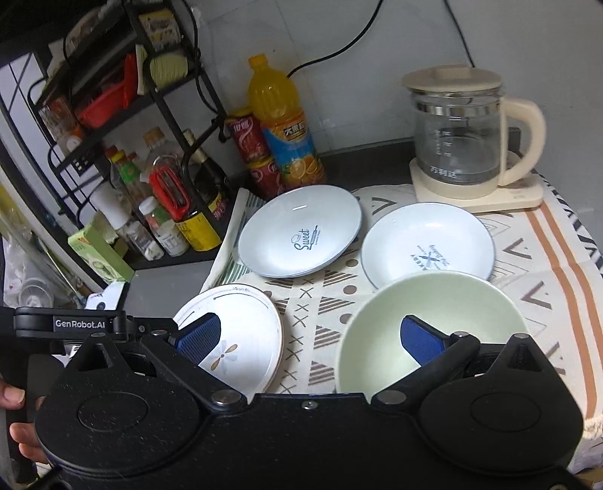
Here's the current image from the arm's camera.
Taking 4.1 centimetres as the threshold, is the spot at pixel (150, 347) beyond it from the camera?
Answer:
Yes.
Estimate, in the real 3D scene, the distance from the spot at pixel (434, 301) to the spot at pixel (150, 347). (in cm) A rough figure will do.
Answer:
My estimate is 22 centimetres.
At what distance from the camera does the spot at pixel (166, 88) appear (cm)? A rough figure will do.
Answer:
It's roughly 34 centimetres from the lens.
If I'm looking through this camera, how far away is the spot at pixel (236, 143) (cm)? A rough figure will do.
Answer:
It's roughly 49 centimetres from the lens.
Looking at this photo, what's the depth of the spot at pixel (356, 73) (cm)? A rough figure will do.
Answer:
Depth: 43 centimetres.
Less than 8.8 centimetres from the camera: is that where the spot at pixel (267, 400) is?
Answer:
Yes.
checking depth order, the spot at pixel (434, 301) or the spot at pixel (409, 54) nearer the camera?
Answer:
The spot at pixel (434, 301) sits closer.
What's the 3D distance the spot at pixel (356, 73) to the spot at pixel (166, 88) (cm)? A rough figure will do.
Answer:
Estimated: 32 centimetres.
